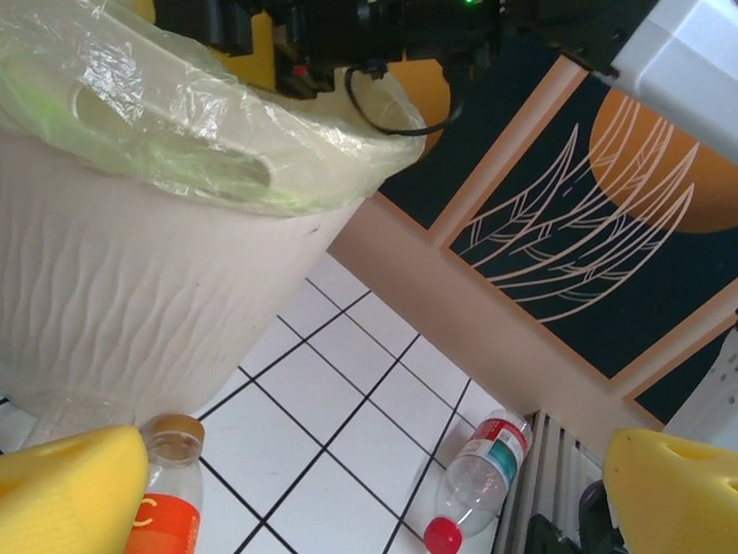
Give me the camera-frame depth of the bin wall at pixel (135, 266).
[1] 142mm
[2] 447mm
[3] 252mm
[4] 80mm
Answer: [3] 252mm
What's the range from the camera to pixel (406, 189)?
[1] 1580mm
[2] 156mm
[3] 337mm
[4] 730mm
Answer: [4] 730mm
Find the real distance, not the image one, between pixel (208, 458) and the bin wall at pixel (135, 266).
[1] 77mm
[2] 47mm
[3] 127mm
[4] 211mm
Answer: [4] 211mm
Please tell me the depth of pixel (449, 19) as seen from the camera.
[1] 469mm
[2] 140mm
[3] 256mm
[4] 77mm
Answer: [3] 256mm
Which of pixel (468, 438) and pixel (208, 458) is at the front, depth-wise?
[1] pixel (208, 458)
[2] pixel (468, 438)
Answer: [1] pixel (208, 458)
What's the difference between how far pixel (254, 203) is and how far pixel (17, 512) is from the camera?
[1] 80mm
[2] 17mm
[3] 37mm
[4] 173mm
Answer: [4] 173mm
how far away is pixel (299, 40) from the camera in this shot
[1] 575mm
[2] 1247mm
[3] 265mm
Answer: [3] 265mm
